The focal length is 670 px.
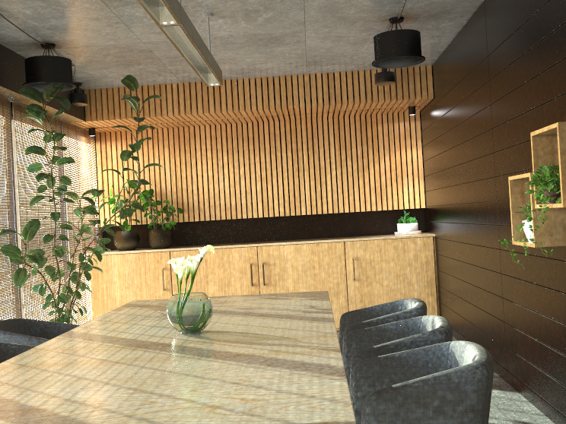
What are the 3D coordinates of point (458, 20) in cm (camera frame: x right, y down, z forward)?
(175, -192, 678)

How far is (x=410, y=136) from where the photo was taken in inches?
400

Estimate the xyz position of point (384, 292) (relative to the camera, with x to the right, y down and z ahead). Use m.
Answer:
(1.41, 1.11, 9.37)

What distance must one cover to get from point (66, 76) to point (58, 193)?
54.7 inches

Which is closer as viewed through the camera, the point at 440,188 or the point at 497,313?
the point at 497,313

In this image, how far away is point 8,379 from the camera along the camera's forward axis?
318 centimetres

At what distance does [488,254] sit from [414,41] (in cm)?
217

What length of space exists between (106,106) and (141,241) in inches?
90.6

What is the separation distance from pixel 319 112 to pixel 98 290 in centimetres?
401

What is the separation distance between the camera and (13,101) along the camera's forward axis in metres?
7.36

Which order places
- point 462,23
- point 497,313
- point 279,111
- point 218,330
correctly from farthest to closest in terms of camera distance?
1. point 279,111
2. point 462,23
3. point 497,313
4. point 218,330

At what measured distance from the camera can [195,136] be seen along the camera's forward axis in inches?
398

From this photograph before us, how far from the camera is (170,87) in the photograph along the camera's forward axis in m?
8.98

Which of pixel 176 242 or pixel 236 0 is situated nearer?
pixel 236 0

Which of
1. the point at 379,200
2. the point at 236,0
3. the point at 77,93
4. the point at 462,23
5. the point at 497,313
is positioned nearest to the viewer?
the point at 236,0

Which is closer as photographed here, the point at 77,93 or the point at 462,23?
the point at 462,23

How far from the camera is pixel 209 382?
2905mm

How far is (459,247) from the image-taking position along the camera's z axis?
7.81 meters

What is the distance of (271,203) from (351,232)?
1.29 m

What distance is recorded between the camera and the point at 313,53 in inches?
307

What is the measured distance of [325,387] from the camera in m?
2.71

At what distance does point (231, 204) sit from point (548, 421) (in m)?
5.98

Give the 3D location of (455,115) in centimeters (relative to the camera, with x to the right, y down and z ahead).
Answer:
(194, -109, 764)
